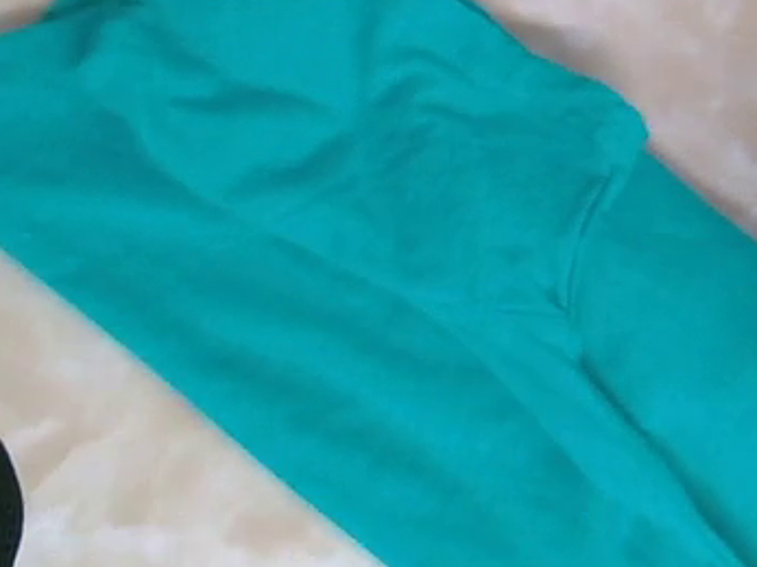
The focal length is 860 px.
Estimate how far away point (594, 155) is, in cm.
27.7
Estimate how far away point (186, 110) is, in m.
0.27
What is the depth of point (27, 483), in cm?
25.1
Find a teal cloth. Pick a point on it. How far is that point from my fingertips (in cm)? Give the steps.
Where the fingertips would meet: pixel (442, 483), depth ≈ 9.4 cm
Teal cloth: pixel (389, 238), depth ≈ 27.3 cm
Ahead = object depth - fingertip depth = 27.3 - 9.4 = 17.9 cm
Right of the fingertips ≈ -1.5 cm
Down from the fingertips ≈ -1.3 cm
Total distance = √(ahead² + right² + down²) = √(17.9² + (-1.5)² + (-1.3)²) = 18.0 cm
